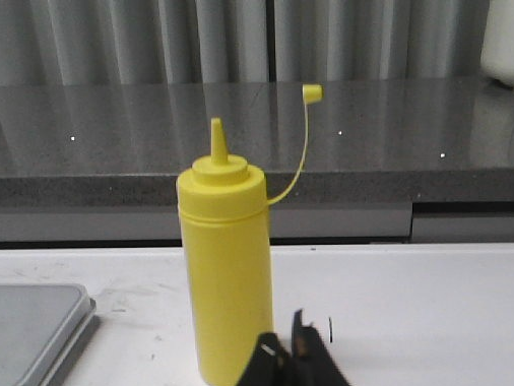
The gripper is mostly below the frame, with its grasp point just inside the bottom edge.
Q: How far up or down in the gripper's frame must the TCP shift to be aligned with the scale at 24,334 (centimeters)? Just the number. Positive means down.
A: 14.7
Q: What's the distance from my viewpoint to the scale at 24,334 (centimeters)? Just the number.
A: 40.2
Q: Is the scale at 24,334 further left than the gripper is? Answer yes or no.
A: yes
